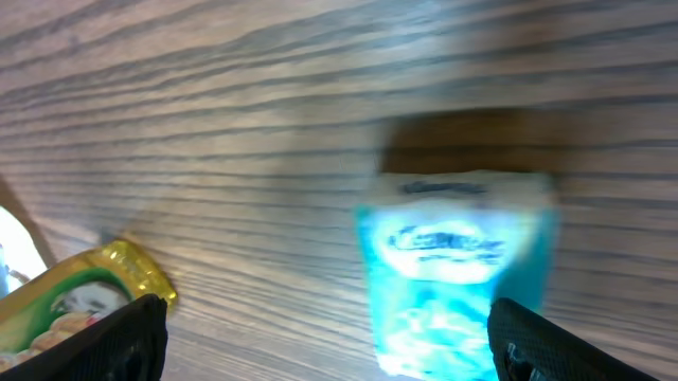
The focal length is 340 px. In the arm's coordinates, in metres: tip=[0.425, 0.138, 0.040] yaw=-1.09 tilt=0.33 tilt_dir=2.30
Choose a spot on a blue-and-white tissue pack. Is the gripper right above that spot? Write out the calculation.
Blue-and-white tissue pack: at (458, 228)
Where the gripper would land: (373, 224)
Offset right in the picture ≈ 0.028 m
Offset up in the picture ≈ 0.024 m
Picture right, in the arm's axes = (cos(yaw), sin(yaw)) = (cos(-1.09), sin(-1.09)) = (0.462, -0.887)
Picture up, in the arm's axes = (-sin(yaw), cos(yaw)) = (0.887, 0.462)
Move = offset right × picture right + offset up × picture up = 0.028 × (0.462, -0.887) + 0.024 × (0.887, 0.462) = (0.034, -0.014) m
Target = tip + move = (0.425, 0.138) + (0.034, -0.014) = (0.459, 0.124) m
Distance to move = √(0.034² + (-0.014)²) = 0.037 m
Lined up (within 0.02 m)? 0.037 ≥ 0.02, so no
